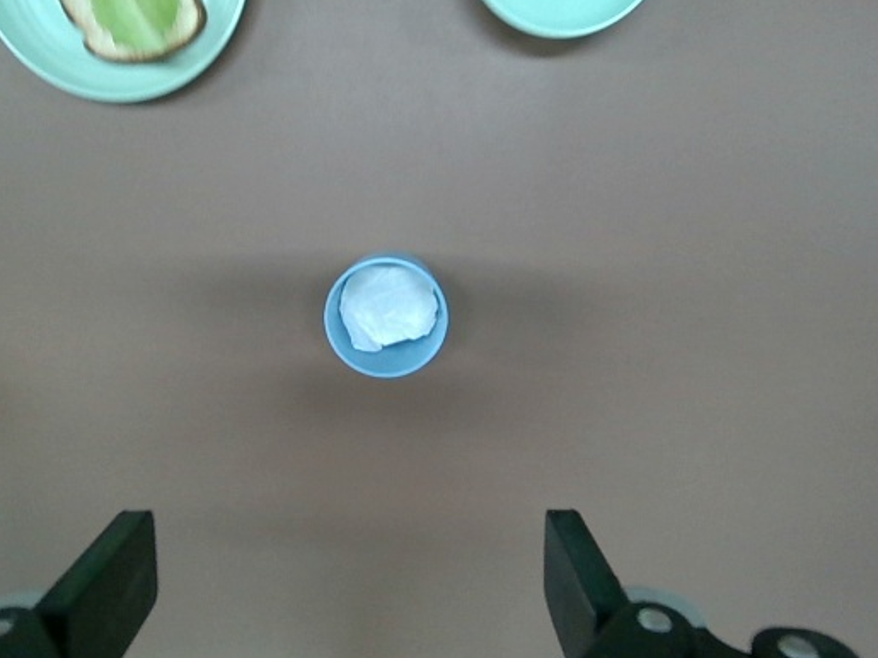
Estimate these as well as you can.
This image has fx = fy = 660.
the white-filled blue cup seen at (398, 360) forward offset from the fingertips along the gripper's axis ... 30.5 cm.
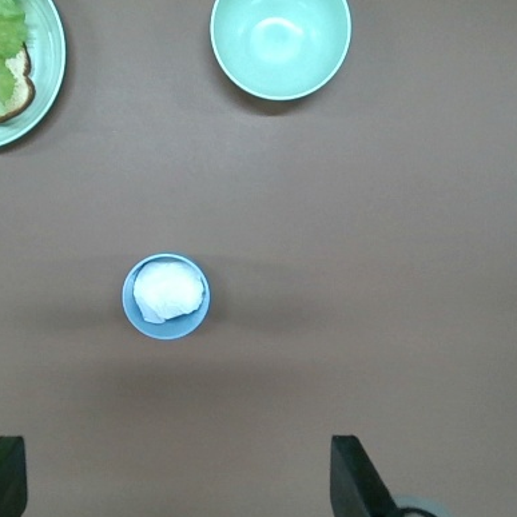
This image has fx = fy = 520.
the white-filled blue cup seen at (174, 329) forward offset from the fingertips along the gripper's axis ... 35.0 cm.
